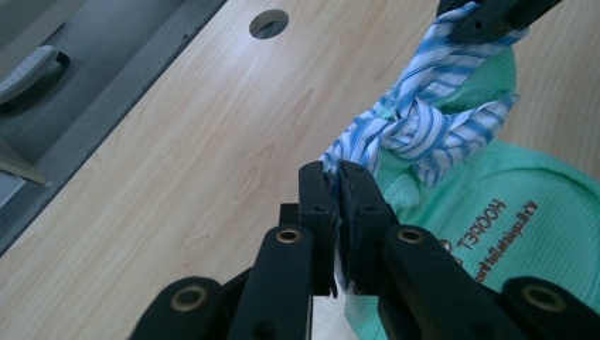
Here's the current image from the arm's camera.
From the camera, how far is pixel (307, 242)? ~2.7 inches
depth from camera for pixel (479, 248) ~8.1 inches
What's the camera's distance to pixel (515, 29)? ~4.6 inches
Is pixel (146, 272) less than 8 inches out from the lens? No
